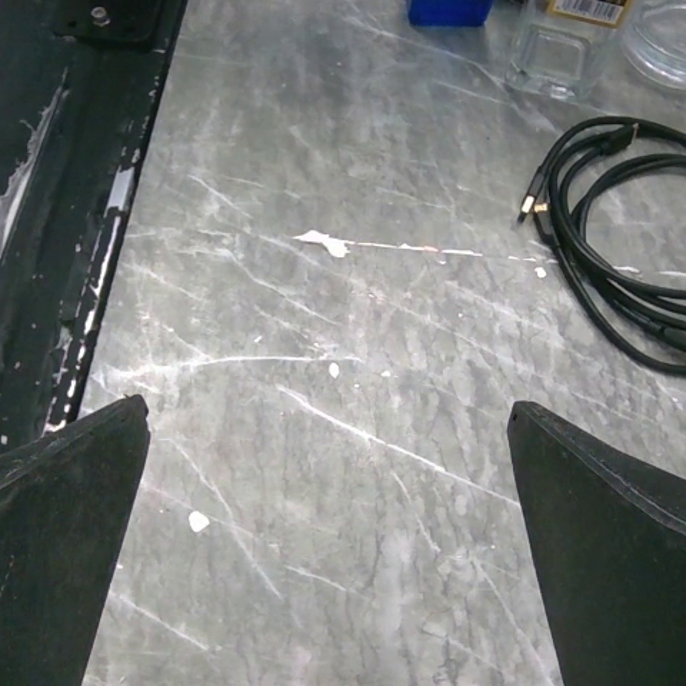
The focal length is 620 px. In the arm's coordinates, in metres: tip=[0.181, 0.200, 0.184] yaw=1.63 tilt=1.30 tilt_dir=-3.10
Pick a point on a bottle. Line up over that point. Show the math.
Bottle: pixel (566, 36)
Where the gripper would land: (316, 524)
Offset right in the image ≈ 0.155 m
Offset up in the image ≈ 0.300 m
Image right, in the arm's axes = (cos(yaw), sin(yaw)) = (cos(1.63), sin(1.63)) = (-0.059, 0.998)
Image up, in the arm's axes = (-sin(yaw), cos(yaw)) = (-0.998, -0.059)
Move = offset right × image right + offset up × image up = 0.155 × (-0.059, 0.998) + 0.300 × (-0.998, -0.059) = (-0.309, 0.137) m
New position = tip + move = (0.181, 0.200) + (-0.309, 0.137) = (-0.128, 0.337) m
Distance to move = √((-0.309)² + 0.137²) = 0.338 m
Lined up before moving (within 0.02 m)? 0.338 ≥ 0.02, so no
